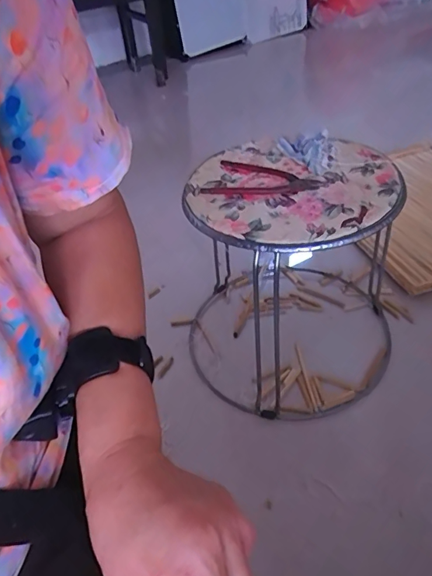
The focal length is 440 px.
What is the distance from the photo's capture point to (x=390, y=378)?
72.7 centimetres

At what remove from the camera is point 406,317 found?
0.819 meters

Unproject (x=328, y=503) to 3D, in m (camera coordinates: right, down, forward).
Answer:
(0.147, 0.283, 0.581)

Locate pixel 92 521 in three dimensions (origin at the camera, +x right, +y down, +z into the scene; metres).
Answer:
(-0.071, 0.134, 0.256)

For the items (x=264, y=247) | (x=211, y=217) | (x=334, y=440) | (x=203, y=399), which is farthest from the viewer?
(x=203, y=399)

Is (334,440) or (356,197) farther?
(334,440)

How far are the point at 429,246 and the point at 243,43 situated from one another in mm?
2063

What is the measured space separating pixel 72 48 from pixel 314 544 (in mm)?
610

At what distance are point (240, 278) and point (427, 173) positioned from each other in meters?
0.674

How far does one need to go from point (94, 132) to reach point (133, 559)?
0.241m

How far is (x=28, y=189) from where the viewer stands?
0.275 meters

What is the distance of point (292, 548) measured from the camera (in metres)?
0.592

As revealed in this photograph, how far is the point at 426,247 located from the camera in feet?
3.103

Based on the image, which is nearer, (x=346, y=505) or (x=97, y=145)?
(x=97, y=145)

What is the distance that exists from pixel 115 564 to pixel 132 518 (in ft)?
0.085

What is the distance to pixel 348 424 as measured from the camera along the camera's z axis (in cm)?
66.6

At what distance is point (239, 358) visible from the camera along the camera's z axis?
0.862 metres

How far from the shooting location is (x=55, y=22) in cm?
21.7

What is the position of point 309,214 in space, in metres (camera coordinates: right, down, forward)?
(0.114, -0.089, 0.541)

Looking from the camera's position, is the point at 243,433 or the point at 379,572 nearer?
the point at 379,572

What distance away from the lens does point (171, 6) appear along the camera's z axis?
223.0cm

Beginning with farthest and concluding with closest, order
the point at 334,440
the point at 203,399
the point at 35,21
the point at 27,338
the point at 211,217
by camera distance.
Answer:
the point at 203,399, the point at 334,440, the point at 211,217, the point at 27,338, the point at 35,21

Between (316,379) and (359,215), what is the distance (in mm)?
310
